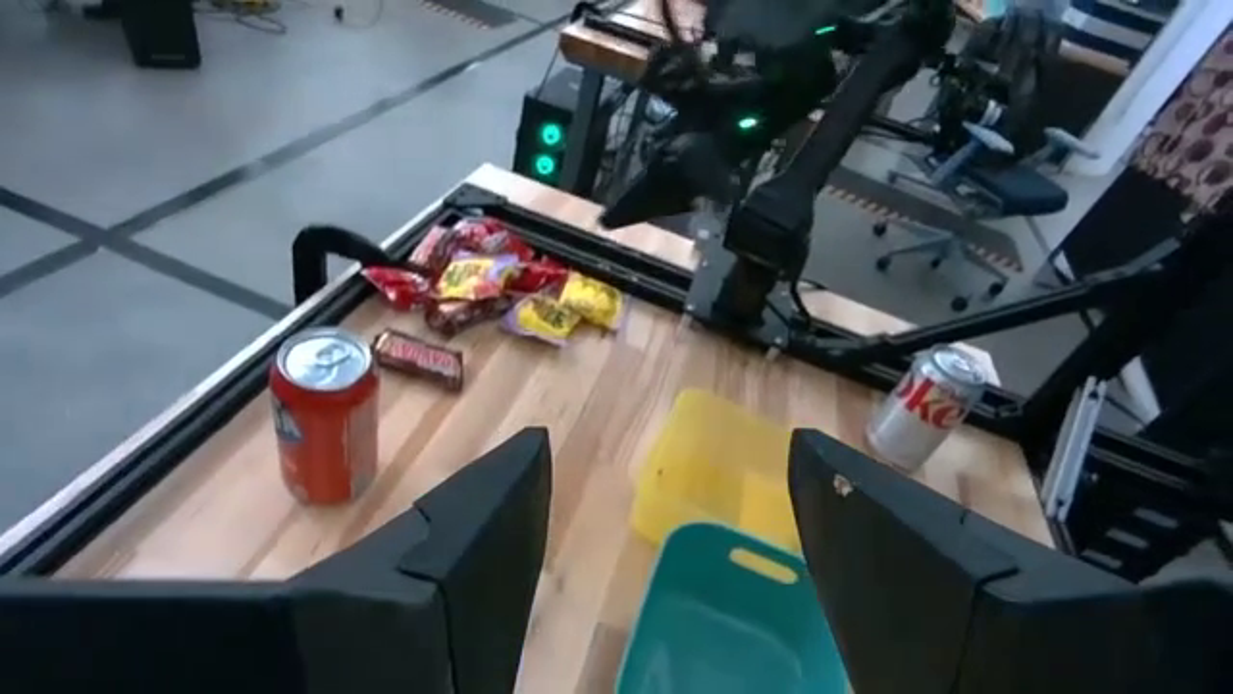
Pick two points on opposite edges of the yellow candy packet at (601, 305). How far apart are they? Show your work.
True size ≈ 7.6 cm
Endpoints: (563, 286), (623, 316)
Size in the image = √((623 − 563)² + (316 − 286)²) = 67 px
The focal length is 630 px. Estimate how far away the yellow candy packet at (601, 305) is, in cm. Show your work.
Depth = focal length × true size / size in the image = 630 × 7.6 / 67 = 71.5 cm
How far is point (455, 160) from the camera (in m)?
2.786
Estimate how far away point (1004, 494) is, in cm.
65.1
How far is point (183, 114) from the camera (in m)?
2.508
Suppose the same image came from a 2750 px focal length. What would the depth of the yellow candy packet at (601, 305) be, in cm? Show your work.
Depth = focal length × true size / size in the image = 2750 × 7.6 / 67 = 311.9 cm
